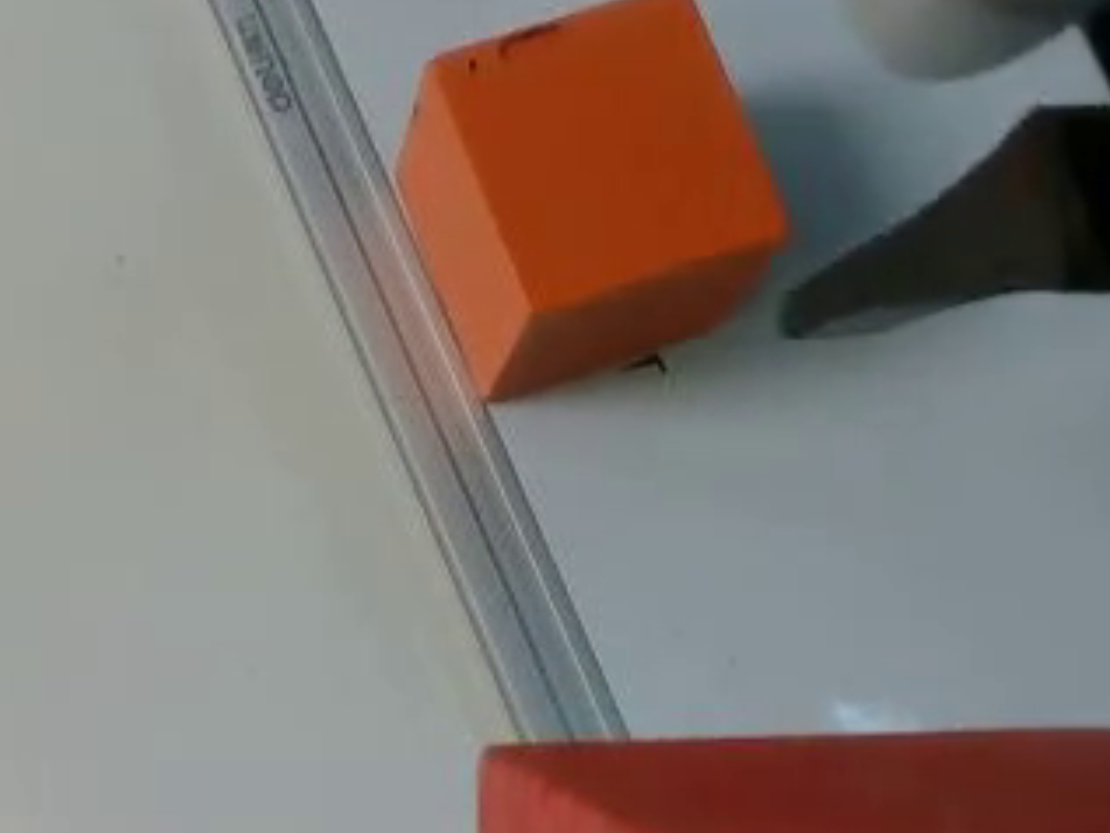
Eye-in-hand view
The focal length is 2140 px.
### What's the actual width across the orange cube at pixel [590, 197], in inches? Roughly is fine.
Close to 3 inches.

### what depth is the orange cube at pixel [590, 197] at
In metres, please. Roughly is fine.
Close to 0.37 metres.

